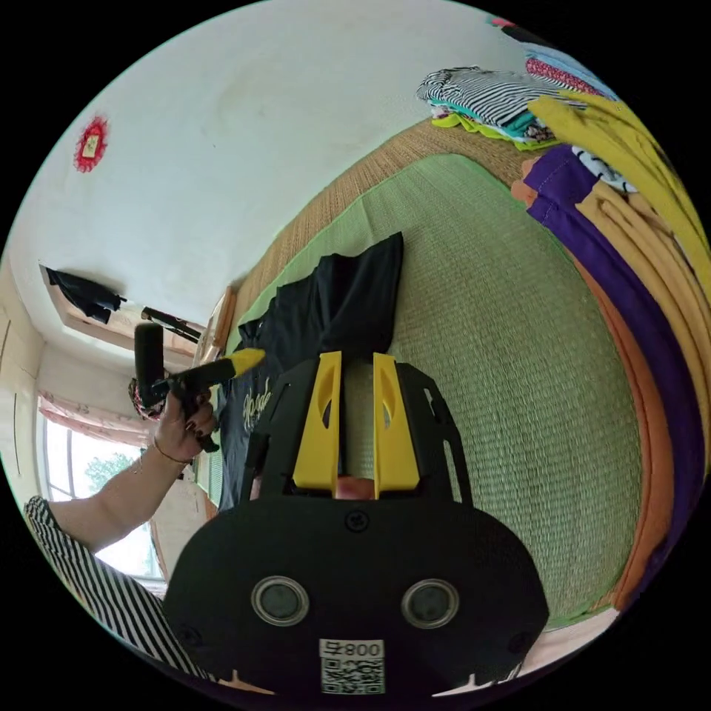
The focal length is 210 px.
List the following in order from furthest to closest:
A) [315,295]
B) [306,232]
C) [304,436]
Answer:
[306,232], [315,295], [304,436]

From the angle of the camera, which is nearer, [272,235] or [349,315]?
[349,315]

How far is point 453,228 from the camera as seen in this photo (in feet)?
0.745

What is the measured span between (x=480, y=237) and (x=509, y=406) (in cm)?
19.6

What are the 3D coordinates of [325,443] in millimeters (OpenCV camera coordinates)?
(-12, 29, 71)

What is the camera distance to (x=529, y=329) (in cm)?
15.1

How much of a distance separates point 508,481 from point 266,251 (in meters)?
1.040

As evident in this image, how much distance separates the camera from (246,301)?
807mm

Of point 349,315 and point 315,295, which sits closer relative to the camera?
point 349,315

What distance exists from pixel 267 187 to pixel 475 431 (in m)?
0.882

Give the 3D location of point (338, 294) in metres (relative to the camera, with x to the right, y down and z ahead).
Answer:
(-0.035, -0.114, 0.335)

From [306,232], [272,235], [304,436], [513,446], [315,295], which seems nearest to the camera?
[304,436]

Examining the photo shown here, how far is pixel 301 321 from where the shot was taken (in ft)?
1.327

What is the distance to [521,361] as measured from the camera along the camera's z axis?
0.497 feet

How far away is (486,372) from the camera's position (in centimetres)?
17.1

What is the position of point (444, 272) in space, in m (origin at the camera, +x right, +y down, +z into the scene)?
(0.101, -0.108, 0.224)

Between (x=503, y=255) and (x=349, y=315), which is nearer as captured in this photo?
(x=503, y=255)

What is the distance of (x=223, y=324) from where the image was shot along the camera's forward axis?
2.847 ft

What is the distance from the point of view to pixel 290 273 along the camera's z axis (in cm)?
53.2

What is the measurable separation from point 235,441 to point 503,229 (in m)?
0.747

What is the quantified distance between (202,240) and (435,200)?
953 mm

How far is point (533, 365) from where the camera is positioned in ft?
0.471

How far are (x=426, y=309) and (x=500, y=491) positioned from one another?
20.1 centimetres
